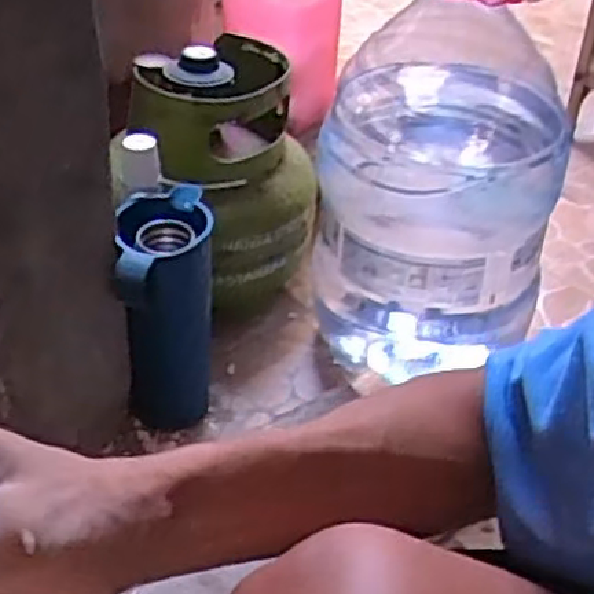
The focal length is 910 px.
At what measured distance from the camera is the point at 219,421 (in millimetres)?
952

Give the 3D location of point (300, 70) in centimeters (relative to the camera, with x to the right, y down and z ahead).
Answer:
(0.4, -29.3, 116.4)

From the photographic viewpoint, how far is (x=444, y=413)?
1.466 ft

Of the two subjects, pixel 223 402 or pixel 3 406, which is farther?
pixel 223 402

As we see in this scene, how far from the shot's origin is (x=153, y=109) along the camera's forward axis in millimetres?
888

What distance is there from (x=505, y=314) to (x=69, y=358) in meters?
0.440

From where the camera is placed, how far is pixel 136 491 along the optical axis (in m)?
0.339

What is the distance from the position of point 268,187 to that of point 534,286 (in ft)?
0.987

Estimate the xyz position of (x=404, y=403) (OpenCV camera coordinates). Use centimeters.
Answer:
(5.2, 5.1, 44.5)

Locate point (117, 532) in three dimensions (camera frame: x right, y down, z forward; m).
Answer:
(-0.063, 0.083, 0.329)

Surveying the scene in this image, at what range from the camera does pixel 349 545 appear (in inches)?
13.77

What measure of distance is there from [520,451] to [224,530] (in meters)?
0.144

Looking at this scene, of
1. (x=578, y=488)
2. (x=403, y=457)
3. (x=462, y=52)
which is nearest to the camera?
(x=578, y=488)

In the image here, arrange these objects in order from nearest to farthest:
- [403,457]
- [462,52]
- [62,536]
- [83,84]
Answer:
[62,536], [403,457], [83,84], [462,52]

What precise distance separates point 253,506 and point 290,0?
841mm

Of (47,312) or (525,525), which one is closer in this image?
(525,525)

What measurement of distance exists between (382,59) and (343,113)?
0.065 m

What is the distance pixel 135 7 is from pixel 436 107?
1.561 ft

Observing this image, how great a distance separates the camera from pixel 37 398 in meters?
0.793

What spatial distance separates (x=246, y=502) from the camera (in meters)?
0.376

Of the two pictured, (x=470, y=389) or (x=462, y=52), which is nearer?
(x=470, y=389)

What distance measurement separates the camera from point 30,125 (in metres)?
0.649

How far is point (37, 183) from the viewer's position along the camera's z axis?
0.680 meters
